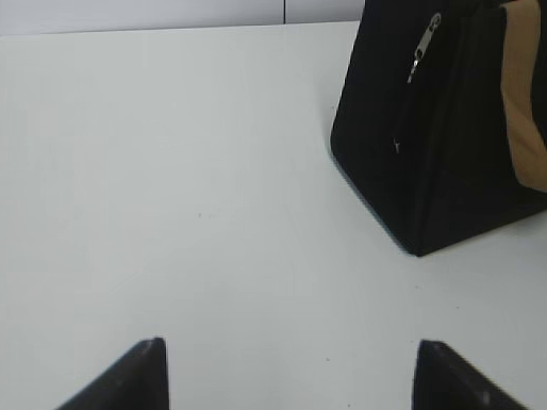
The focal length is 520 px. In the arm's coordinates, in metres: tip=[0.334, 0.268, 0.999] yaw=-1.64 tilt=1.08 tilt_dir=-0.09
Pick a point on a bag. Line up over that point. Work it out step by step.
Bag: at (449, 137)
Where the gripper would land: below the image
Error right in the image ≈ 0.110 m
Error up in the image ≈ 0.223 m
Image right, in the arm's axes = (cos(yaw), sin(yaw)) = (cos(-1.64), sin(-1.64)) = (-0.069, -0.998)
Image up, in the arm's axes = (-sin(yaw), cos(yaw)) = (0.998, -0.069)
Move = error right × image right + error up × image up = 0.110 × (-0.069, -0.998) + 0.223 × (0.998, -0.069) = (0.215, -0.125) m
Target = tip + move = (0.334, 0.268) + (0.215, -0.125) = (0.549, 0.143) m
Length of the move = √(0.215² + (-0.125)²) = 0.249 m
Lined up before moving (within 0.02 m)? 0.249 ≥ 0.02, so no
